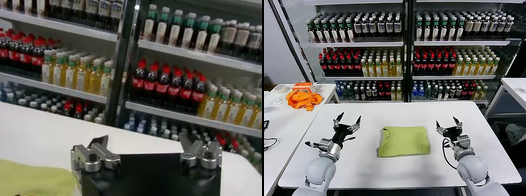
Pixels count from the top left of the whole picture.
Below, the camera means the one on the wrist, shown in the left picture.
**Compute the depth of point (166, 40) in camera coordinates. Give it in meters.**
Estimated at 0.980m.

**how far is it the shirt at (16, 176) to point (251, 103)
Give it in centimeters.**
Straight line: 107.8cm.

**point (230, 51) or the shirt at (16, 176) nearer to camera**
The shirt at (16, 176) is the nearer one.

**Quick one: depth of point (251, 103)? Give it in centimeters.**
Point (251, 103) sits about 94.4cm away.

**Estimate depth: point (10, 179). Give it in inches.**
The camera is 11.8in from point (10, 179).

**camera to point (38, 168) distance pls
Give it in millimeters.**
Looks like 334mm.

